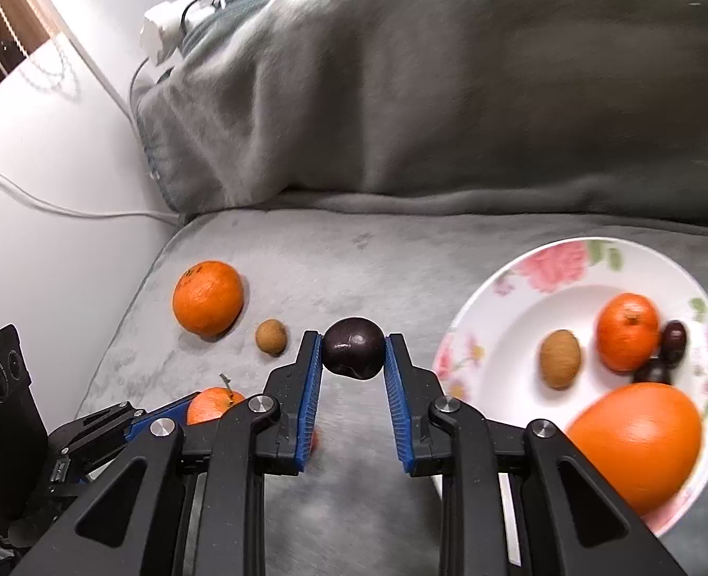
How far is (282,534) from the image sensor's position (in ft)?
0.53

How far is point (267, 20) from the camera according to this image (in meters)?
0.17

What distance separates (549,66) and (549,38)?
0.69 inches

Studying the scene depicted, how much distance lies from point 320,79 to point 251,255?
198 millimetres

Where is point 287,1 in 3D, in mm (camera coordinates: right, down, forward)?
(-46, -199, 157)

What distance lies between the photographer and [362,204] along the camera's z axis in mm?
299

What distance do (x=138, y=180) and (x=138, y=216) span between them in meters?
0.06

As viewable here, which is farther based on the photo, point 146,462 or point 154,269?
point 154,269

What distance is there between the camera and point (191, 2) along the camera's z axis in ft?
0.66

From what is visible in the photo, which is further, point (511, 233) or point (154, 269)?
point (154, 269)

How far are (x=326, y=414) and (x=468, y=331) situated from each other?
10.7 cm

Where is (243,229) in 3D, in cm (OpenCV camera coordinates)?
(-13.3, -6.8, 36.7)

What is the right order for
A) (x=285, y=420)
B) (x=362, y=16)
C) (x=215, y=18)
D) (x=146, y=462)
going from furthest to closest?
(x=215, y=18)
(x=362, y=16)
(x=285, y=420)
(x=146, y=462)

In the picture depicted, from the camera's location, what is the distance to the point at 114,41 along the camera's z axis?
0.876 ft

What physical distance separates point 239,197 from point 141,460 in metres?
0.36

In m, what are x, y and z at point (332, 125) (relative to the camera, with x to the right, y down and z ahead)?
(-0.017, -0.130, 0.236)

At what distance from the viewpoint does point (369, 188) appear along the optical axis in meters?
0.30

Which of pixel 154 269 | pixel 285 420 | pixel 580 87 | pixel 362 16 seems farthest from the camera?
pixel 154 269

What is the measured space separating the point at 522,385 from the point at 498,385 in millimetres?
15

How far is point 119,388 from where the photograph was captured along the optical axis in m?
0.31

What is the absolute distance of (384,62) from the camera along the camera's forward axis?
0.17 m

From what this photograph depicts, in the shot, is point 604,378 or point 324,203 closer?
point 604,378

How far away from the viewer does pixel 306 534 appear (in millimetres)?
158
